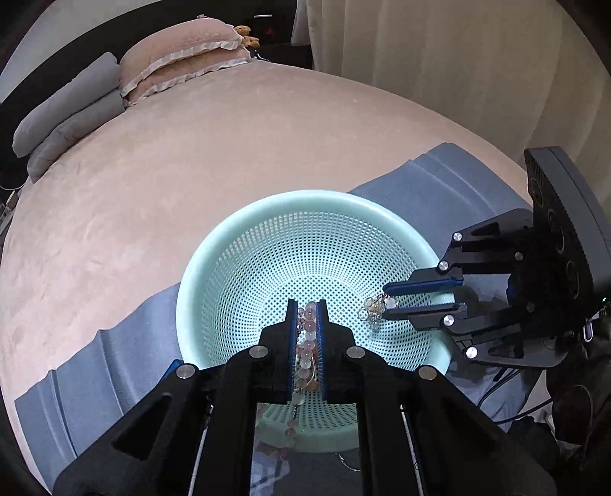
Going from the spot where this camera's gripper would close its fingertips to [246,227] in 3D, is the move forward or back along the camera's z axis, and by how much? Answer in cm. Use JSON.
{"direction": "forward", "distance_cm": 6.0}

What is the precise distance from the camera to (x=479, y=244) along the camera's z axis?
0.481 feet

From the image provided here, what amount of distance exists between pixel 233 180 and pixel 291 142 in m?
0.138

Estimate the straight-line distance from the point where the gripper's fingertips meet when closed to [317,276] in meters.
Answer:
0.112

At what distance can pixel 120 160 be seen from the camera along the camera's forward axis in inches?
15.73

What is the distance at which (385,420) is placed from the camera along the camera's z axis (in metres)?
0.047

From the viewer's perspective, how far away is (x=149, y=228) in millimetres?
277

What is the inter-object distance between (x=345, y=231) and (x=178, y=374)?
20.1 centimetres

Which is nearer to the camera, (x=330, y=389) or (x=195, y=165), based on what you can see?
(x=330, y=389)

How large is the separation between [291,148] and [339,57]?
1.228 meters

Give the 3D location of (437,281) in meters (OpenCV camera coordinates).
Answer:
(0.099, 0.025, 0.153)

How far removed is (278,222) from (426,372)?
17.6cm

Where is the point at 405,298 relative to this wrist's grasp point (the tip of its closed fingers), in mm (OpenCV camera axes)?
(82, 5, 44)

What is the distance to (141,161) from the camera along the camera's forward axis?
0.384 metres

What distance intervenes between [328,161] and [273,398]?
355 mm

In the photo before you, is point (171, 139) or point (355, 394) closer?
point (355, 394)

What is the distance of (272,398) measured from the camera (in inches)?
2.47

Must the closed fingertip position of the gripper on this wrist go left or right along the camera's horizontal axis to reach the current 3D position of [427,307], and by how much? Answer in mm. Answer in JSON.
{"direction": "right", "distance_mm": 88}

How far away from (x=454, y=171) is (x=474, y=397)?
1.228 feet

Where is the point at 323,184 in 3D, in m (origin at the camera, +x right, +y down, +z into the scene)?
(0.028, -0.092, 0.327)

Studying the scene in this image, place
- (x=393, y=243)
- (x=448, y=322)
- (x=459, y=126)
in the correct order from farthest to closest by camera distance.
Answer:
1. (x=459, y=126)
2. (x=393, y=243)
3. (x=448, y=322)

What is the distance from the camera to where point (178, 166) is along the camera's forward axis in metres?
0.360

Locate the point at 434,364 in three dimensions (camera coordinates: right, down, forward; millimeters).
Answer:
(93, 83, 134)

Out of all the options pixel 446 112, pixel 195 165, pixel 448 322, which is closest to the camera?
pixel 448 322

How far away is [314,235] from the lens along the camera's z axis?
0.238 metres

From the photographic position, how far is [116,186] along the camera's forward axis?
33.9 cm

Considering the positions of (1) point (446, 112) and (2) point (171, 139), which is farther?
(1) point (446, 112)
